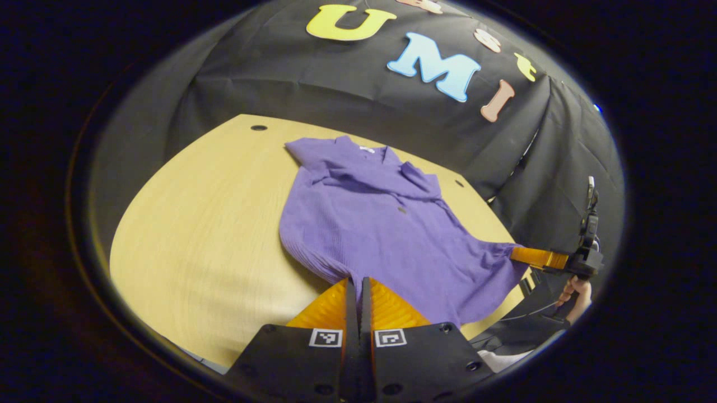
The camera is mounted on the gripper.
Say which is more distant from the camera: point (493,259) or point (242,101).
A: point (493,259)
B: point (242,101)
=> B
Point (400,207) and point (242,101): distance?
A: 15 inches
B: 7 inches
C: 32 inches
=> C
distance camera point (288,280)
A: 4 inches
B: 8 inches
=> B
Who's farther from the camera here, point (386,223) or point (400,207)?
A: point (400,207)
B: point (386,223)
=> A
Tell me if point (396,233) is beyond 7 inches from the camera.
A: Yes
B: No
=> A
